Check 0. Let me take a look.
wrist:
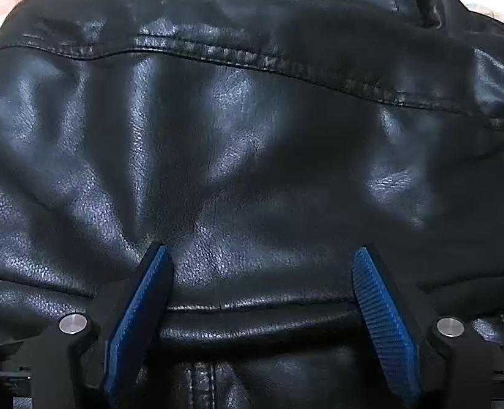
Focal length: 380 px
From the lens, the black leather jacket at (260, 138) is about 142 mm away.
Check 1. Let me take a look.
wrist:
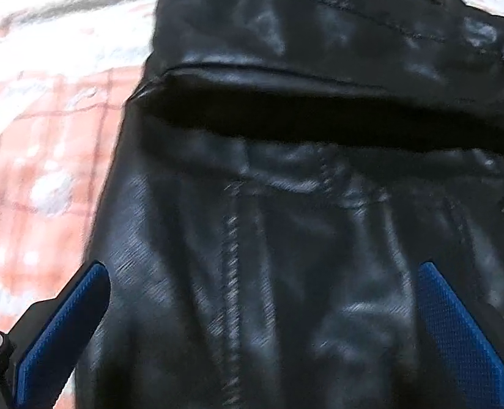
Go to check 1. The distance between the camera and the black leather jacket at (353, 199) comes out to 193 mm.
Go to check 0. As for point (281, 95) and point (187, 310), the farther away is point (281, 95).
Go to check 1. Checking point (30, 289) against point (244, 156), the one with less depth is point (30, 289).
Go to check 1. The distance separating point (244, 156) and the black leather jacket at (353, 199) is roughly 64 mm.
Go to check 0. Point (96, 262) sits 117 mm from the camera.
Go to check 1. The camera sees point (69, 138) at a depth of 209 mm.
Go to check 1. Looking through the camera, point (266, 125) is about 220 mm away.
